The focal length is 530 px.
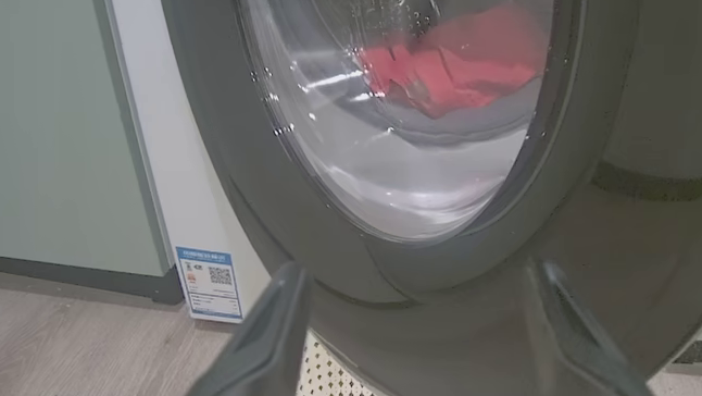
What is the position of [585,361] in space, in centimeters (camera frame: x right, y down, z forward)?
(3.5, 2.4, 7.4)

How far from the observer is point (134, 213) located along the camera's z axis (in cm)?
69.1

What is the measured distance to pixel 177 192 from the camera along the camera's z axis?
2.111ft

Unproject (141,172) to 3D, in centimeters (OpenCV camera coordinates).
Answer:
(-23.5, -2.8, 65.4)

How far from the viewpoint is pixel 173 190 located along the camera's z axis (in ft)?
2.117

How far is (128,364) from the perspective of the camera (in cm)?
73.8

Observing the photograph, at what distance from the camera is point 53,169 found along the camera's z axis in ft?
2.234

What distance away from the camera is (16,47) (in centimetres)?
60.6

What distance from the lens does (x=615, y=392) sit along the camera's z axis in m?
0.066

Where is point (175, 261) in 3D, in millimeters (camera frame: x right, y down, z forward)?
(-229, 85, 741)

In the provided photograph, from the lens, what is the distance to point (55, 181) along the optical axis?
689mm

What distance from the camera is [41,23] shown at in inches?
23.05
